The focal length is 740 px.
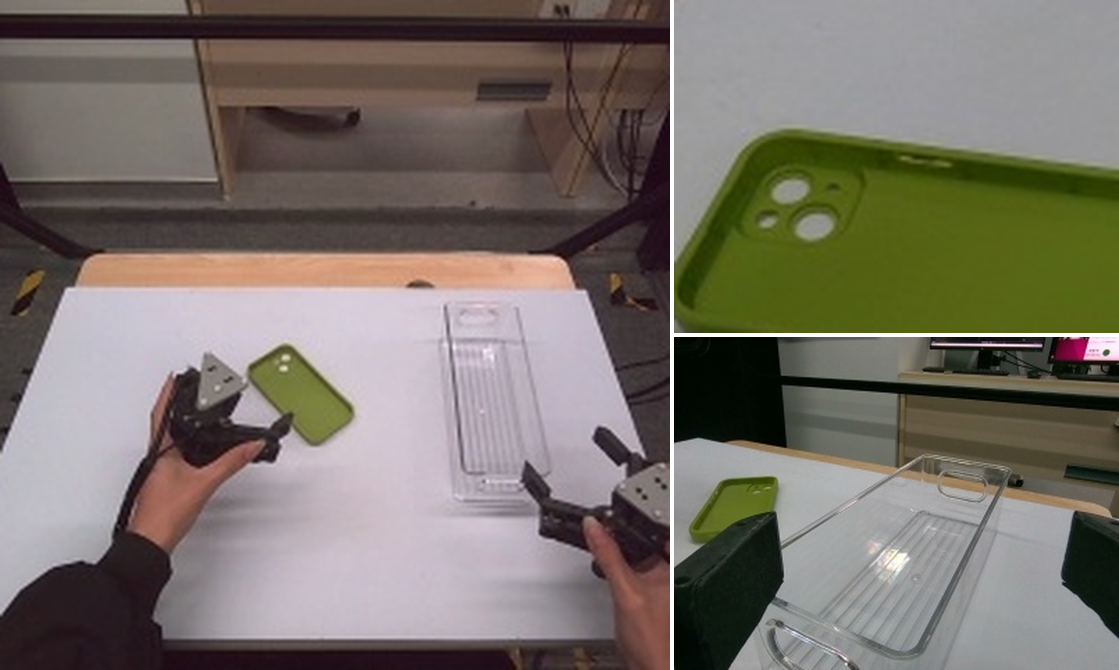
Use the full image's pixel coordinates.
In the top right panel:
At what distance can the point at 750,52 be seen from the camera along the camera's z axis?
11.73 inches

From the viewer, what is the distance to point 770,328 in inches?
7.45

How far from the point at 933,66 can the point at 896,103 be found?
0.082ft

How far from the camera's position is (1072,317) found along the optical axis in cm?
19.2

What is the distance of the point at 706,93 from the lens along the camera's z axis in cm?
28.1

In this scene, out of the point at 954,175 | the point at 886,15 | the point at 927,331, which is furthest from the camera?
the point at 886,15

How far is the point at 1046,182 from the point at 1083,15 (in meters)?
0.100

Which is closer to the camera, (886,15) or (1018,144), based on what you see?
(1018,144)

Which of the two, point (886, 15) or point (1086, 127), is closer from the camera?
point (1086, 127)

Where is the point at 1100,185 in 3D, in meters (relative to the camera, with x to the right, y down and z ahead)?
(0.061, 0.006, 0.219)

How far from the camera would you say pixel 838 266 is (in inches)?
8.33

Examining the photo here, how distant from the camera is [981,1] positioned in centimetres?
30.9

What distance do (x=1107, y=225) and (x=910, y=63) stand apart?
106 millimetres

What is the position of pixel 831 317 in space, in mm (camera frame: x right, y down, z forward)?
(-18, 42, 199)

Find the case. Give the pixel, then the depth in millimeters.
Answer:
(974, 276), 205 millimeters

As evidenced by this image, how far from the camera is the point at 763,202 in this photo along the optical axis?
0.232 m

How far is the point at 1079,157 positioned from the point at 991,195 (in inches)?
1.33

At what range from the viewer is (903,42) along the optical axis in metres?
0.293
